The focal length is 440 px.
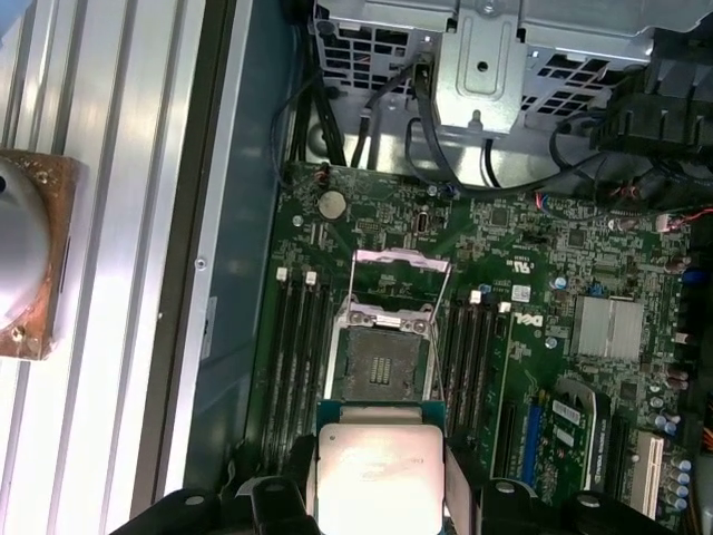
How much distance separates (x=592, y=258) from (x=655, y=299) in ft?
0.182

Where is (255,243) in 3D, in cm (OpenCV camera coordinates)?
(-6.4, -1.9, 28.6)

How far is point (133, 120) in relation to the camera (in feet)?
1.141

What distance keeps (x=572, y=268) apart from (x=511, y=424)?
122mm

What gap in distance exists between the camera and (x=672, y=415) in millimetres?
314

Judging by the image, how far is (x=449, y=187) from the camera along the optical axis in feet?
1.005

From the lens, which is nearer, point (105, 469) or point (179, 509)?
point (179, 509)

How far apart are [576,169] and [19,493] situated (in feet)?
1.581

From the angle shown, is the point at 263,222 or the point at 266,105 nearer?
the point at 266,105

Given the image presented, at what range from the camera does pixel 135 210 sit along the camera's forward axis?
0.346 meters

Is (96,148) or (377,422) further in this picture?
(96,148)

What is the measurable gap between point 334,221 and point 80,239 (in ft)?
0.664

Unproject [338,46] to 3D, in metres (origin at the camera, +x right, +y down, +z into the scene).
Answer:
(-0.011, -0.144, 0.278)

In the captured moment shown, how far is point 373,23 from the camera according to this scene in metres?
0.248

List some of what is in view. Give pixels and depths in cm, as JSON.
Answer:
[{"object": "cpu", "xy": [379, 474], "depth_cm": 15.0}, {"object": "copper-edged heat sink", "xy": [28, 269], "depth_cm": 31.9}]

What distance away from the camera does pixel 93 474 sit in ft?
1.112

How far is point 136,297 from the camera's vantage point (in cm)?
34.4

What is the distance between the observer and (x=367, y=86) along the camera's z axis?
1.075 ft
